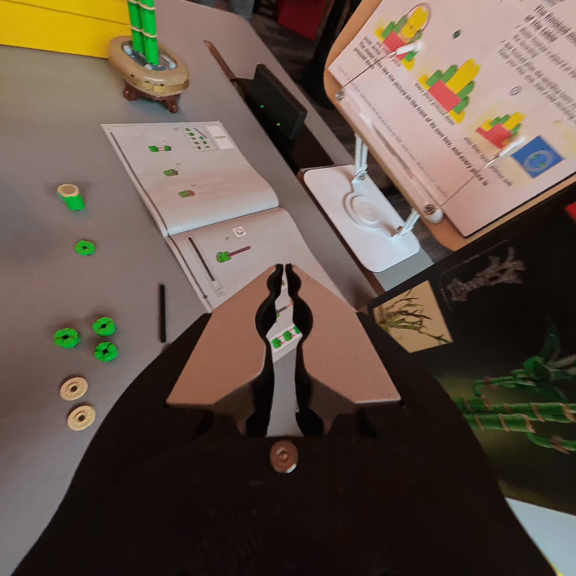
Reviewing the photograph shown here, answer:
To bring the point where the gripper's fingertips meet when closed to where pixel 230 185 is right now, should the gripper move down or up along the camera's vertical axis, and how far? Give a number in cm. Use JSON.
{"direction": "up", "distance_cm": 13.7}

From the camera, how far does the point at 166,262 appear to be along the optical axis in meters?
0.280

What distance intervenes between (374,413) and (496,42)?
36.0 cm

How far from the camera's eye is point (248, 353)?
0.257 feet

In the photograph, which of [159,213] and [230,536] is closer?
[230,536]

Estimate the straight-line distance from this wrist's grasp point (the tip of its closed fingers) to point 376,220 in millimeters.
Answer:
349

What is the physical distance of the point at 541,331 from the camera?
0.167 meters

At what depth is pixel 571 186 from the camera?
0.157m

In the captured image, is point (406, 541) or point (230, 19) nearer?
point (406, 541)

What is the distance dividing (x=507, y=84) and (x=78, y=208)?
1.487ft

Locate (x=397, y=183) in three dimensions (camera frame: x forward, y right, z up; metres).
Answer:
(0.297, 0.134, 0.128)

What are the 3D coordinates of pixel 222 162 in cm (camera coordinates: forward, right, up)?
(37.9, -10.3, 19.7)

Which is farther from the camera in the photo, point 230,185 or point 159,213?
point 230,185

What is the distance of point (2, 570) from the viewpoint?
0.508ft

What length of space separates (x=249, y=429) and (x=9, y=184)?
35.5cm

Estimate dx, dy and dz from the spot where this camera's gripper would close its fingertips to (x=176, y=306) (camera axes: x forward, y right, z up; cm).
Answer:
(11.0, -12.0, -3.4)

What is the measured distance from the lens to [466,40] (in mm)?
243

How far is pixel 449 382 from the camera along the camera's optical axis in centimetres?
22.1

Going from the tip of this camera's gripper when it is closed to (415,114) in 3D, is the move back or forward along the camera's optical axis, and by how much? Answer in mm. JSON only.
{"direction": "forward", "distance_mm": 123}

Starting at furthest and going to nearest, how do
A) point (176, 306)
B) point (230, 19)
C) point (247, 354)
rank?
point (230, 19)
point (176, 306)
point (247, 354)

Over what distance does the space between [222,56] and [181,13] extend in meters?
0.139

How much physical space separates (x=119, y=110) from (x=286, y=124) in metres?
0.265

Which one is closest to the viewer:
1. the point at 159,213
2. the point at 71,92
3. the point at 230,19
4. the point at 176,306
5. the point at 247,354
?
the point at 247,354

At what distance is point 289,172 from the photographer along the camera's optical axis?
0.428 meters

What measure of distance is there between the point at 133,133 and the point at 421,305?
437mm

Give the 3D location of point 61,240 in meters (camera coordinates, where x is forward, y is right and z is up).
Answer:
(0.249, -0.234, 0.049)

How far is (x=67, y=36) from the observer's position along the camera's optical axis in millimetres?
341
